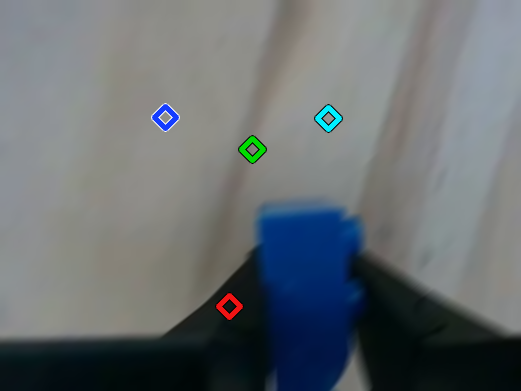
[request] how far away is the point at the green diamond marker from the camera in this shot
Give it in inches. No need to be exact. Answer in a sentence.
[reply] The depth is 5 inches.
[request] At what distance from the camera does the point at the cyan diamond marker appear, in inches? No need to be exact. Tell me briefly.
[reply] Maybe 5 inches.
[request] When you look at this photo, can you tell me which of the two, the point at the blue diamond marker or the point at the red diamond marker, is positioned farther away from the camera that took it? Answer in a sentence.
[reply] The point at the blue diamond marker lies farther out.
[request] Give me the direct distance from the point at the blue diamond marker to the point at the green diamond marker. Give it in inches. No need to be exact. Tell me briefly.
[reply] Around 1 inch.
